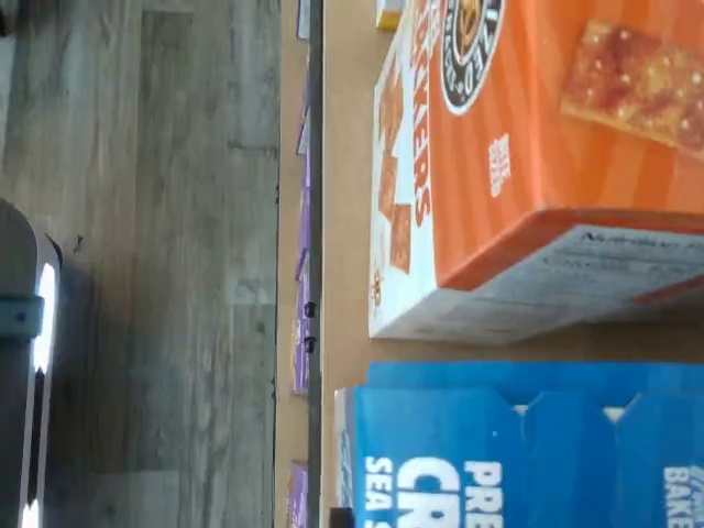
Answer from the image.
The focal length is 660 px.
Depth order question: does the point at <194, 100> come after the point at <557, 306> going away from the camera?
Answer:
yep
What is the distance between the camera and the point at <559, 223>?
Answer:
The depth is 143 mm.
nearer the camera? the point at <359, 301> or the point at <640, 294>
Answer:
The point at <640, 294> is closest.
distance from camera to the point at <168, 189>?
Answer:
Close to 1068 mm.
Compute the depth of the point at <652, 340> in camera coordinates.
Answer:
It's about 343 mm away.
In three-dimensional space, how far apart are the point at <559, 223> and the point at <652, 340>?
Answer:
About 232 mm.
